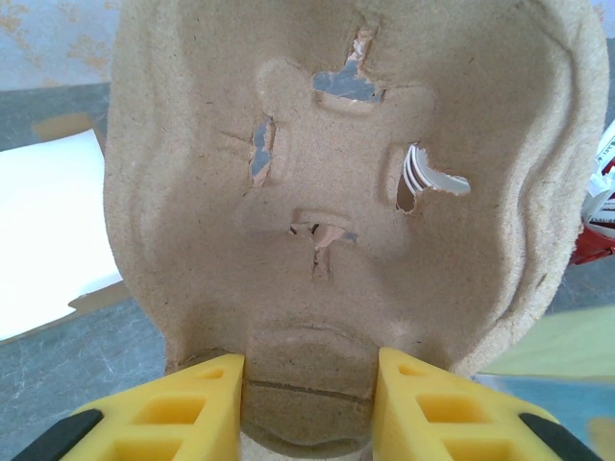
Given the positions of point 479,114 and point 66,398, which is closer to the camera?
point 479,114

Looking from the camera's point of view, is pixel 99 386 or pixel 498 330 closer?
pixel 498 330

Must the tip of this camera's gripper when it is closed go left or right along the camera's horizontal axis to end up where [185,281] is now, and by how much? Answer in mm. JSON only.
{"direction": "left", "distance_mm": 31}

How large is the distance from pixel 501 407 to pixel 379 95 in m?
0.09

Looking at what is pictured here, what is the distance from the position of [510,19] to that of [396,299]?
0.235ft

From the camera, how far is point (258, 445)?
0.09 m

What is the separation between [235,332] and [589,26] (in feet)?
0.34

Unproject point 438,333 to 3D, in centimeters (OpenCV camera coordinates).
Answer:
(3.4, 2.6, 9.6)

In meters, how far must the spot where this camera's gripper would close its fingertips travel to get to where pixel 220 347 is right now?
0.02

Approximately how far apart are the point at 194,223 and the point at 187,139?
2.2 centimetres

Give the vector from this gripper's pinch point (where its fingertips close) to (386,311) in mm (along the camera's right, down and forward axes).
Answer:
(21, -13, 6)

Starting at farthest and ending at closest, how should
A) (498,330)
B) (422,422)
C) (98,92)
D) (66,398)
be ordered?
(98,92), (66,398), (498,330), (422,422)

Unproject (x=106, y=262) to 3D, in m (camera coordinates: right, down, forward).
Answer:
(-0.193, 0.031, 0.369)

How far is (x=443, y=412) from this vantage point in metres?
0.07

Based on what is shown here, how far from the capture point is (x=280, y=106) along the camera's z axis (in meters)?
0.11

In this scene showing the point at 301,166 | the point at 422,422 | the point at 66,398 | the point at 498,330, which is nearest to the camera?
the point at 422,422

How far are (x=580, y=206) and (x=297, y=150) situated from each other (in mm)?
74

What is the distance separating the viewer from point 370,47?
0.10m

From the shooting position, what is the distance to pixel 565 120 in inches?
3.20

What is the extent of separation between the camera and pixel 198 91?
3.58 inches

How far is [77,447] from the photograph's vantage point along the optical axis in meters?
0.06

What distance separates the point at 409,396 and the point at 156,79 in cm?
8.4

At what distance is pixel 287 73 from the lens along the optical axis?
4.20 inches

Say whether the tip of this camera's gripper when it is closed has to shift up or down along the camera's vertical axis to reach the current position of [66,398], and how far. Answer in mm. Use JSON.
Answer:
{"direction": "down", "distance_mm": 128}

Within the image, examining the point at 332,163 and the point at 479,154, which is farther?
the point at 332,163

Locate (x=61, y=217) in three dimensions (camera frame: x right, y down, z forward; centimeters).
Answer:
(-25.2, -1.4, 39.0)

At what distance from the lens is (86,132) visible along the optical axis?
0.42 meters
